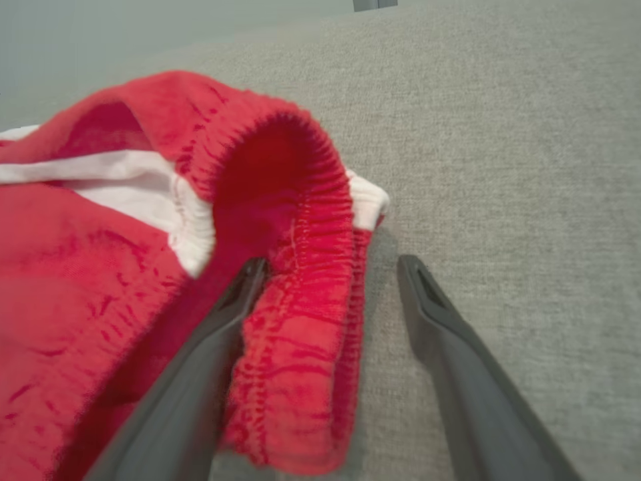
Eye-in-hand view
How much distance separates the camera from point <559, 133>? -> 11.9 cm
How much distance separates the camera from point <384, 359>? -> 8.9 cm
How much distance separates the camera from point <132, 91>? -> 9.4 cm
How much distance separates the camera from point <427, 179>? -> 12.1 cm
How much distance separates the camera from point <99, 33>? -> 64.7 cm
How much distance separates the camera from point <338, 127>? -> 15.1 cm
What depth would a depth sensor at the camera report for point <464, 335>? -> 7.5 cm
